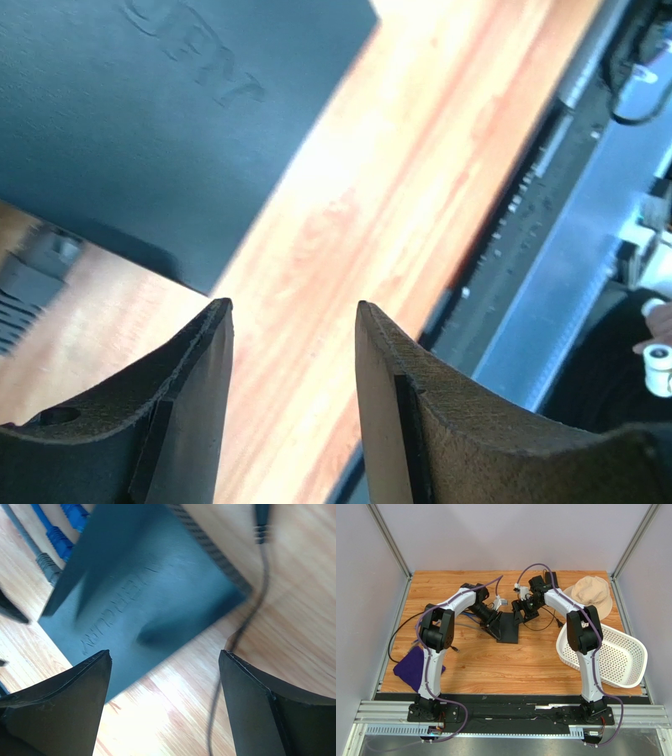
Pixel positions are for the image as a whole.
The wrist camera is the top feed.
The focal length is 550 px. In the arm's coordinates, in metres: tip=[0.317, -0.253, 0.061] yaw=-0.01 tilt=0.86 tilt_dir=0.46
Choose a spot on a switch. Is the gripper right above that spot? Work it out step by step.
Switch: at (66, 80)
Going straight down, the gripper lands at: (177, 248)
Offset right in the picture ≈ -0.040 m
Offset up in the picture ≈ 0.067 m
Picture right, in the arm's axes = (cos(yaw), sin(yaw)) = (cos(-0.01), sin(-0.01)) = (1.000, -0.010)
Picture up, in the arm's axes = (-sin(yaw), cos(yaw)) = (0.010, 1.000)
Move = offset right × picture right + offset up × picture up = -0.040 × (1.000, -0.010) + 0.067 × (0.010, 1.000) = (-0.039, 0.067) m
New position = tip + move = (0.317, -0.253) + (-0.039, 0.067) = (0.278, -0.186) m
Length of the move = √((-0.039)² + 0.067²) = 0.078 m
Lined up (within 0.02 m)? 0.078 ≥ 0.02, so no
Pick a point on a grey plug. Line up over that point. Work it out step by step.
Grey plug: at (19, 284)
Going straight down, the gripper lands at: (177, 248)
Offset right in the picture ≈ -0.055 m
Offset up in the picture ≈ 0.022 m (measured parallel to the ground, though from here the point appears below the landing spot)
Picture right, in the arm's axes = (cos(yaw), sin(yaw)) = (cos(-0.01), sin(-0.01)) = (1.000, -0.010)
Picture up, in the arm's axes = (-sin(yaw), cos(yaw)) = (0.010, 1.000)
Move = offset right × picture right + offset up × picture up = -0.055 × (1.000, -0.010) + 0.022 × (0.010, 1.000) = (-0.055, 0.023) m
New position = tip + move = (0.317, -0.253) + (-0.055, 0.023) = (0.262, -0.230) m
Length of the move = √((-0.055)² + 0.023²) = 0.060 m
Lined up already (within 0.02 m)? 0.060 ≥ 0.02, so no
